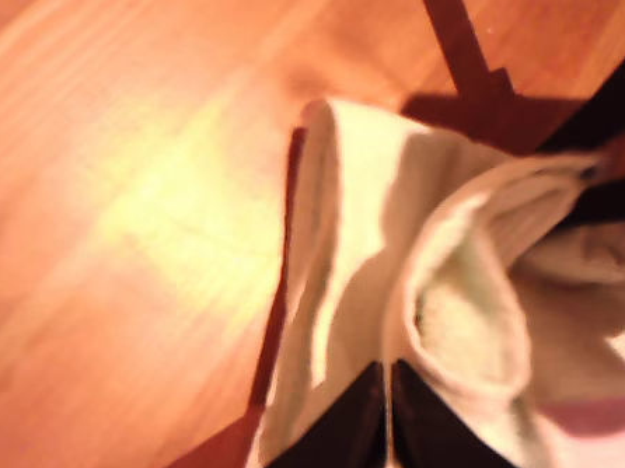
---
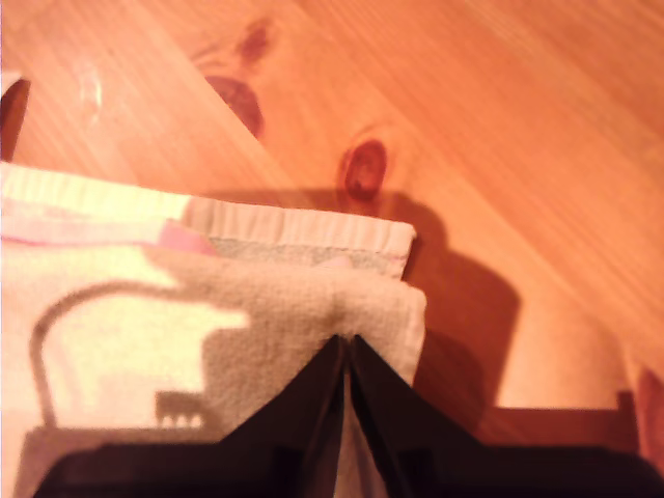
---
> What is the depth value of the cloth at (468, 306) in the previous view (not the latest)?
approx. 14.1 cm
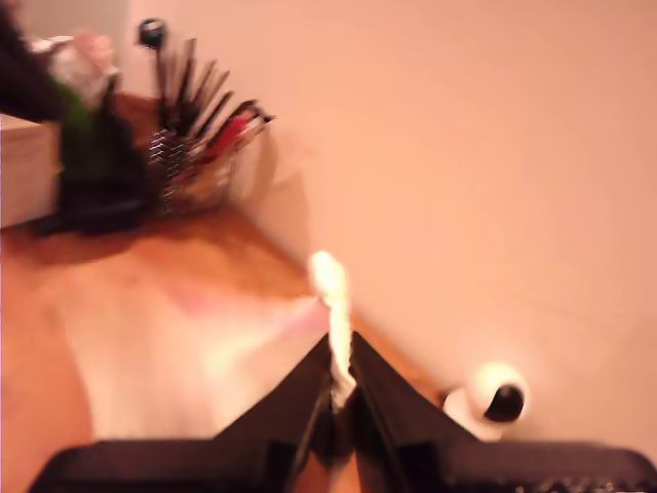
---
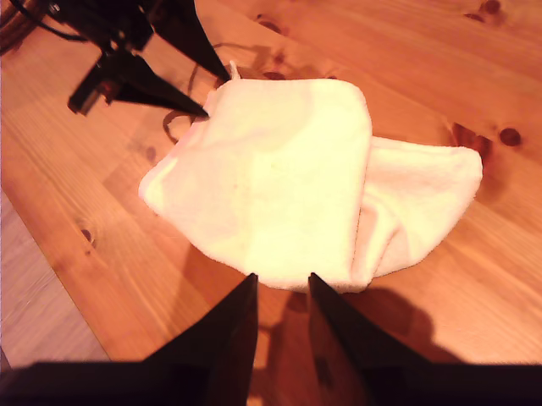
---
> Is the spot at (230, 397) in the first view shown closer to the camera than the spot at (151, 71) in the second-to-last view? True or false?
true
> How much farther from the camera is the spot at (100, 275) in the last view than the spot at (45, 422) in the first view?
19.3 cm
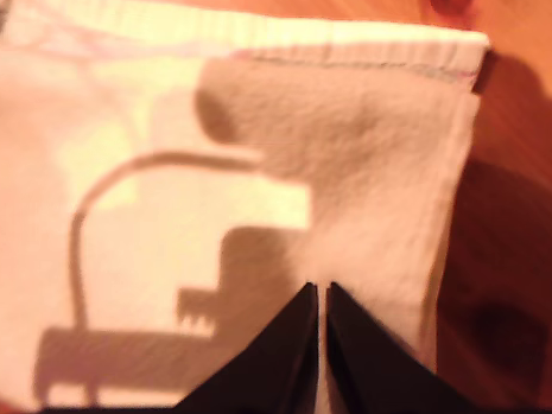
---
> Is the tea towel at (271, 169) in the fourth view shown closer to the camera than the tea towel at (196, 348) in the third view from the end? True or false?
true
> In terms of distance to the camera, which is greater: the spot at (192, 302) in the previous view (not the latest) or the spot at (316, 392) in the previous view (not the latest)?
the spot at (192, 302) in the previous view (not the latest)
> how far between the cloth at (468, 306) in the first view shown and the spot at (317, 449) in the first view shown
approx. 6.1 cm
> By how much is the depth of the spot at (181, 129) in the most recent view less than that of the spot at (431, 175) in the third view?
47.8 cm
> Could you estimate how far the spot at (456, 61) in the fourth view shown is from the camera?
approx. 32.2 cm
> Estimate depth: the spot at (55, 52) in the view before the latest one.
approx. 51.2 cm
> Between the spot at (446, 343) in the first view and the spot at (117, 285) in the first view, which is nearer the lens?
the spot at (446, 343) in the first view
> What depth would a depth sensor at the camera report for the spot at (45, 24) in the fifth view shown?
approx. 19.7 cm
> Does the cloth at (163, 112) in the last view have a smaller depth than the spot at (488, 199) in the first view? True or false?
false
